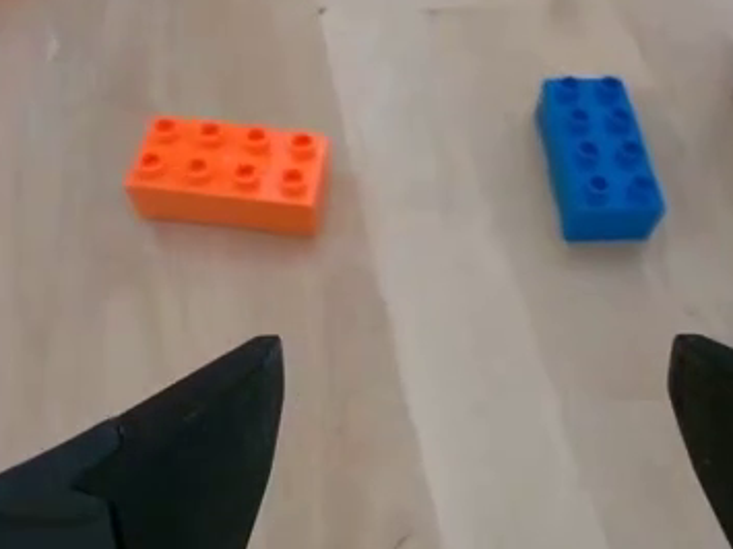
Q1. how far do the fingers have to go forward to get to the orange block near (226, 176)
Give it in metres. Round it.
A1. Roughly 0.12 m.

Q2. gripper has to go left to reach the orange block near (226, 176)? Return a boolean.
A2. True

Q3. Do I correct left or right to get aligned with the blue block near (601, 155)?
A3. Right, I think.

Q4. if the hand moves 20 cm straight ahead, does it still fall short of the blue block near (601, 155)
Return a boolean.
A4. False

